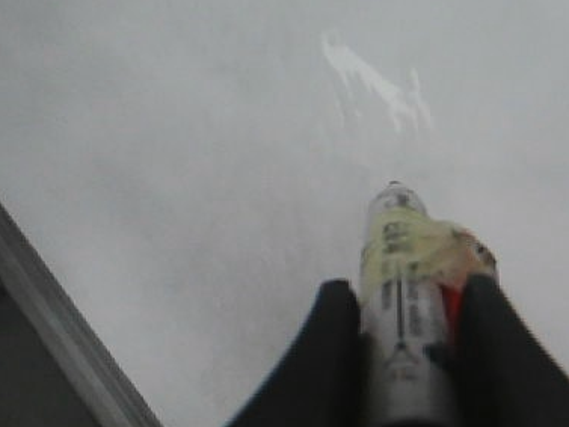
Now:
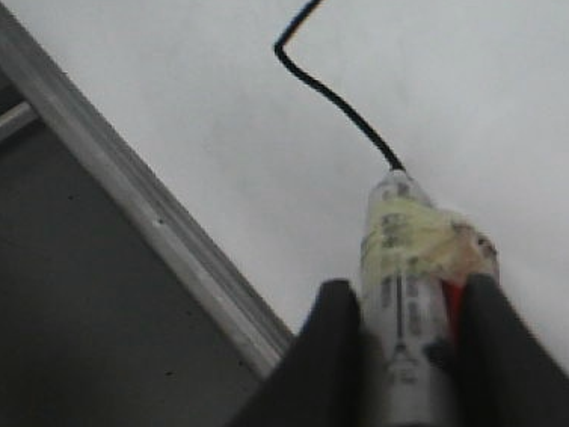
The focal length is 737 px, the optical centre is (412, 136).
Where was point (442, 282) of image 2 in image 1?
moved
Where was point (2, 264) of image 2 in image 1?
out of view
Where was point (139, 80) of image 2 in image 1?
[142, 310]
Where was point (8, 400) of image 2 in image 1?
out of view
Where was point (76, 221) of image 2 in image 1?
[51, 382]
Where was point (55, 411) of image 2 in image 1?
out of view
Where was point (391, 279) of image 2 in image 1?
moved
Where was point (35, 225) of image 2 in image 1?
[8, 386]
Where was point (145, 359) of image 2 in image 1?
out of view
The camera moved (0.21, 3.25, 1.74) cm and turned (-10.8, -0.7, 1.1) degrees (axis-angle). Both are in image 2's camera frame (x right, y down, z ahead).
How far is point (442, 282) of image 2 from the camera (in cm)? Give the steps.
In image 1: it moved, so can't triangulate
Depth ≈ 12.6 cm
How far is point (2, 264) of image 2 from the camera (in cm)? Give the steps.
In image 1: out of view, so can't triangulate
Depth ≈ 115.2 cm
